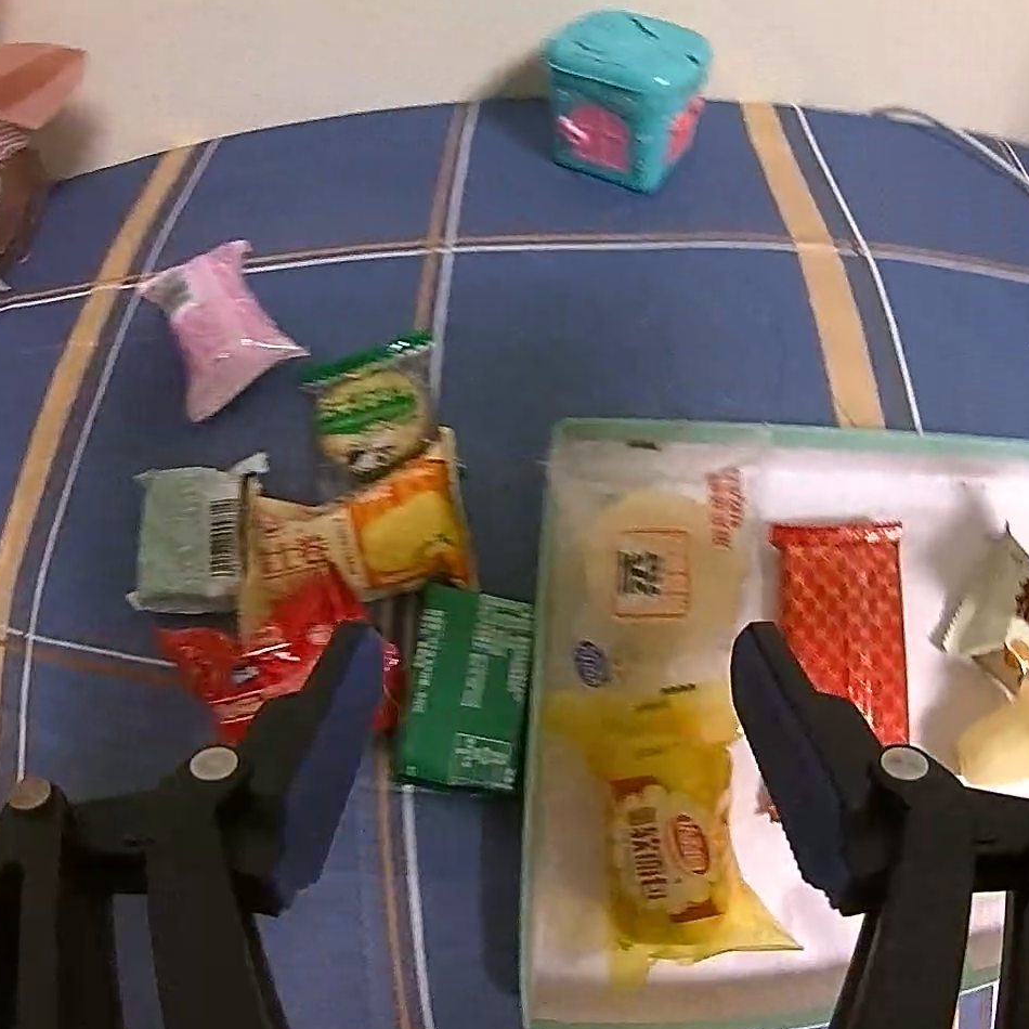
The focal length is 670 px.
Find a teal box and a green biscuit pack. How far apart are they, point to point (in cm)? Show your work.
Teal box: pixel (624, 73), depth: about 30.4 cm
Green biscuit pack: pixel (461, 728), depth: about 21.4 cm
Difference in the image plane: about 30.2 cm
Depth difference = 30.4 - 21.4 = 9.0 cm
Total distance = sqrt(difference in the image plane^2 + depth difference^2) = sqrt(30.2^2 + 9.0^2) = 31.5 cm
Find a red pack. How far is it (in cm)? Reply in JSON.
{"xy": [233, 674], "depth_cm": 20.1}
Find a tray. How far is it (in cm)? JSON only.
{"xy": [955, 493], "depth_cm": 27.6}
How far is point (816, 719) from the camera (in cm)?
8.1
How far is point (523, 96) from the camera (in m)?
0.42
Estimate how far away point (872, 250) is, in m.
0.35
